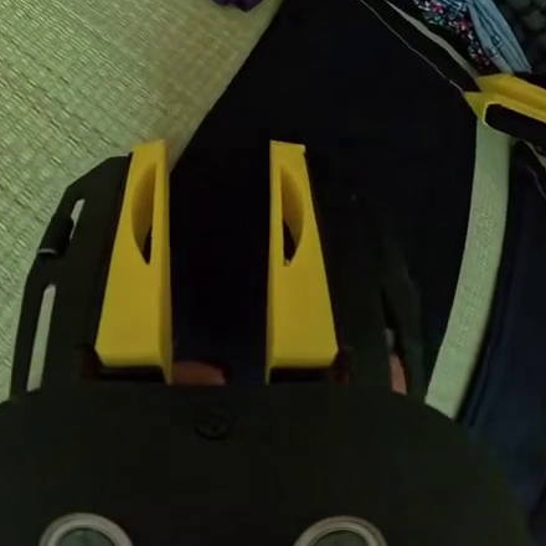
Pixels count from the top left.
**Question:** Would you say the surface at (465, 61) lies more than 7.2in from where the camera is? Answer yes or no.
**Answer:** yes

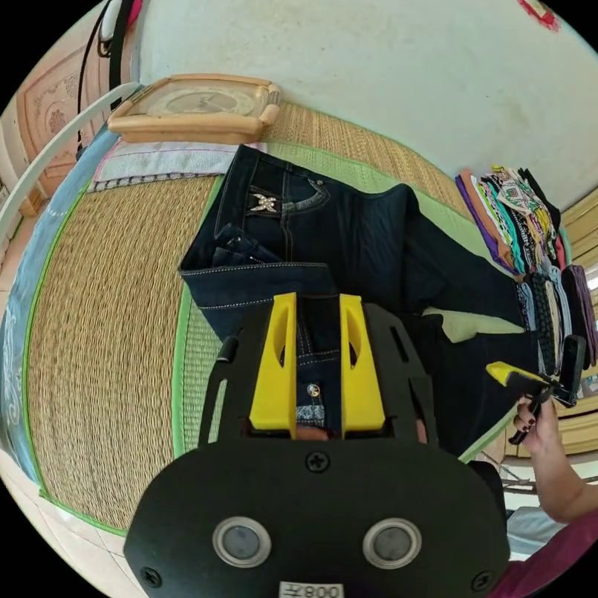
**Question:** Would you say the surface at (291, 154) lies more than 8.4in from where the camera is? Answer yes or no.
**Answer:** yes

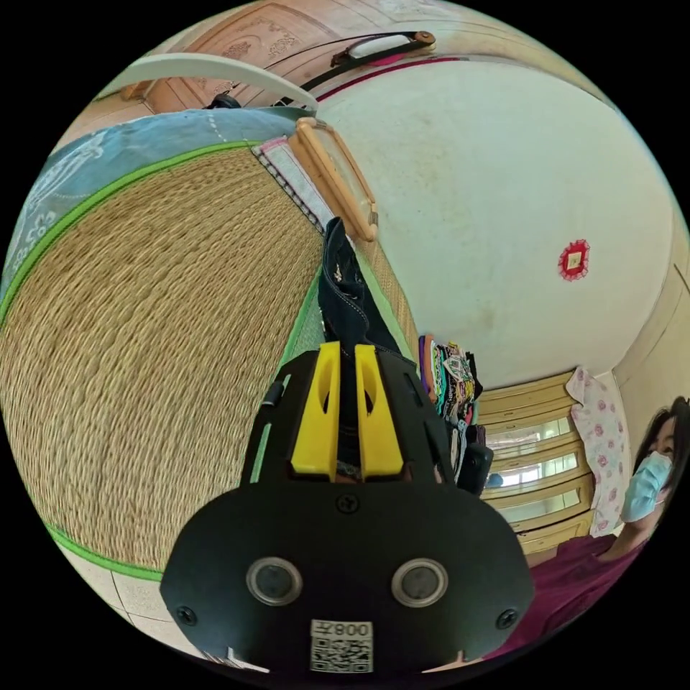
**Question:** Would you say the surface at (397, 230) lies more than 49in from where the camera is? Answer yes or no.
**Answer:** no

